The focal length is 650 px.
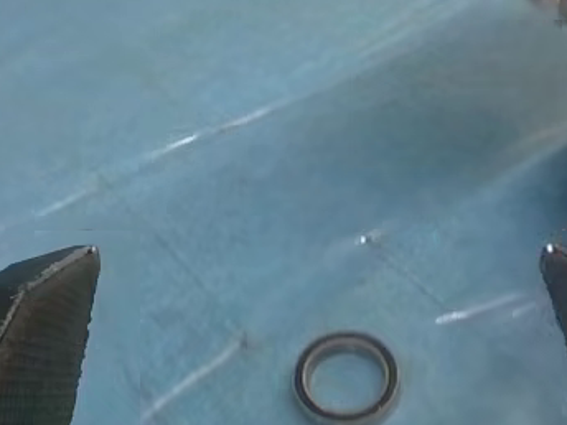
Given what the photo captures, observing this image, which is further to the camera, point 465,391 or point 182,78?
point 182,78

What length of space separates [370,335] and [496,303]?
0.03 metres

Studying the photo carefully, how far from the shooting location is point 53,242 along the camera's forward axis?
0.16 metres

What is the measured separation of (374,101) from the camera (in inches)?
7.61

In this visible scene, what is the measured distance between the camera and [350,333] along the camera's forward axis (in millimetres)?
134

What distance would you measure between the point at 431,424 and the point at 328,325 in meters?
0.03

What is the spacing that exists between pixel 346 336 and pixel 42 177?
0.10 metres

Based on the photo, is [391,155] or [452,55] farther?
[452,55]

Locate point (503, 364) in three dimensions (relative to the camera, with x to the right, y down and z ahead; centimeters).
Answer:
(4.3, 3.0, 12.7)

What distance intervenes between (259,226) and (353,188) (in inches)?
1.05

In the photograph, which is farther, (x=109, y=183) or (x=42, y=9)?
(x=42, y=9)

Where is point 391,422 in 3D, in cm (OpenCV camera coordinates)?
(2.0, 3.9, 12.0)

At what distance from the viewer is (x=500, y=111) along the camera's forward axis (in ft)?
0.60

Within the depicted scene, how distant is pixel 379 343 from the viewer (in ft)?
0.43

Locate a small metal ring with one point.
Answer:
[346, 381]

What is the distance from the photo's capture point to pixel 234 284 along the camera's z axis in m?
0.15

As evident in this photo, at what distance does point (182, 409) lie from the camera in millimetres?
126

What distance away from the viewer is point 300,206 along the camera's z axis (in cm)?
16.4
